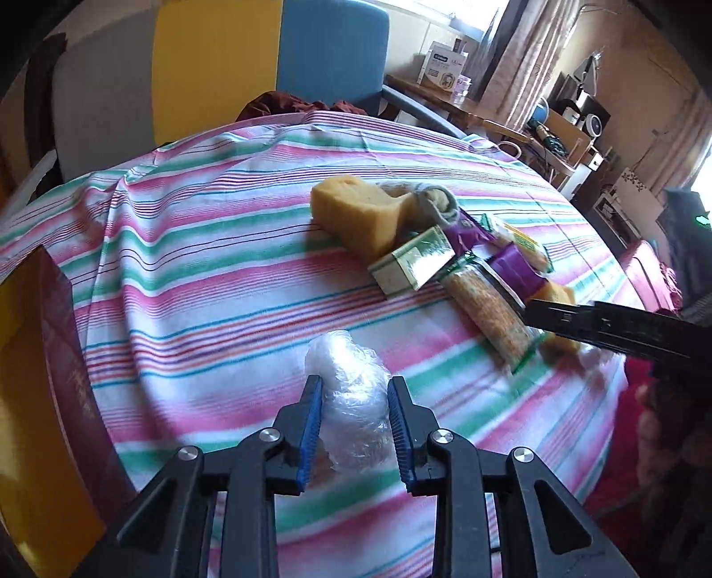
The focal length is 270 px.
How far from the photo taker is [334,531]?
0.11 m

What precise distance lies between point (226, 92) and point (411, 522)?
0.95 m

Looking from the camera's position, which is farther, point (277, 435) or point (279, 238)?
point (279, 238)

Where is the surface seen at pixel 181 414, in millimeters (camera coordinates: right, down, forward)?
(-96, 57, 122)

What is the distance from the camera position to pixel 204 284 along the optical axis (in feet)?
0.59

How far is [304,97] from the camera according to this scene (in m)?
0.65

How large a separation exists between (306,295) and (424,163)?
31.7 cm

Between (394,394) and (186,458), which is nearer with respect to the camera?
(186,458)

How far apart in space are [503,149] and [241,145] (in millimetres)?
1071

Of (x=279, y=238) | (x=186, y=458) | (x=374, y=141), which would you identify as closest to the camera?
(x=186, y=458)

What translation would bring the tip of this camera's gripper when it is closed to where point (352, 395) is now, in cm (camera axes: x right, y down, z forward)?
(0.0, 0.3, -1.3)

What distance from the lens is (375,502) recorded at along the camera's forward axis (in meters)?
0.13

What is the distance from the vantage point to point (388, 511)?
0.12 meters

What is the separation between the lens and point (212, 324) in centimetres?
16.5

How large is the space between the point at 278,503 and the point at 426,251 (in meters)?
0.20

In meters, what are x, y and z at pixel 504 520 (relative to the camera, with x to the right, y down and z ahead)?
(0.042, 0.059, 0.051)

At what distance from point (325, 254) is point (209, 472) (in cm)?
18.6

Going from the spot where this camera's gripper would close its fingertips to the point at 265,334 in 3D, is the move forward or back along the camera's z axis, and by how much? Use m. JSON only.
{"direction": "forward", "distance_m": 0.041}

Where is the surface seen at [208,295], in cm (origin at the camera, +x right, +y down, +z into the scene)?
(-10.4, -1.1, 17.6)

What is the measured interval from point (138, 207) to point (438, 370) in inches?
13.08

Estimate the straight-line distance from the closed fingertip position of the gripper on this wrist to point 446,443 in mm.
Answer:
65

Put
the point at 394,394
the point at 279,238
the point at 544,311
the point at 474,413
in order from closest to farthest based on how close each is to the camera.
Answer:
the point at 394,394 < the point at 544,311 < the point at 474,413 < the point at 279,238

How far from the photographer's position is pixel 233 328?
168 millimetres

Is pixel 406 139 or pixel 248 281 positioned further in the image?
pixel 406 139

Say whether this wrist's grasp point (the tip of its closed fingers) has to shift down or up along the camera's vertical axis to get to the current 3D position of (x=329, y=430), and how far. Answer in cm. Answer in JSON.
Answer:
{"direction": "down", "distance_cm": 2.1}

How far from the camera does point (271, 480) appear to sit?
6.2cm

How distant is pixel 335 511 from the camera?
0.12 m
